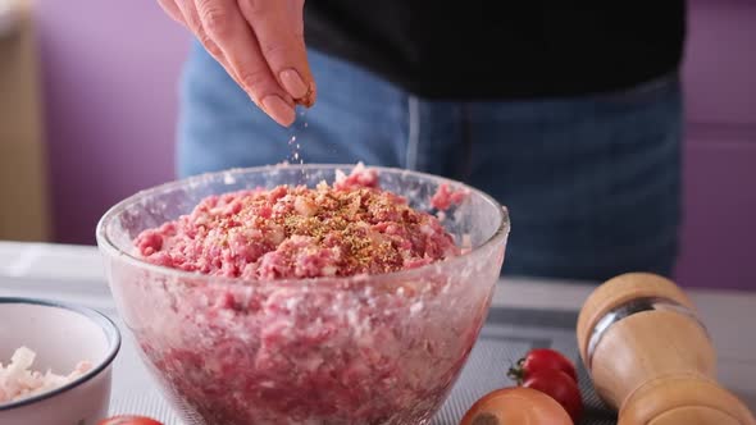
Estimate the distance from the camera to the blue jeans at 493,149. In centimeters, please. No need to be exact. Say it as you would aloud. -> one hundred seven centimetres
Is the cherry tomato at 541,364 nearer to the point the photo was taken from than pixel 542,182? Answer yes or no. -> yes
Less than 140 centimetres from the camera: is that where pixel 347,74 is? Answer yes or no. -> yes
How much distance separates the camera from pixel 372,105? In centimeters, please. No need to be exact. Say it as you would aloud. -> one hundred eight centimetres
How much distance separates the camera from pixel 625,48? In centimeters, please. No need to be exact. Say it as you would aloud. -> one hundred seven centimetres
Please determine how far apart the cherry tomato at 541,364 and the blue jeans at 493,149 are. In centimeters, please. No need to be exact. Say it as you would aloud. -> thirty-one centimetres
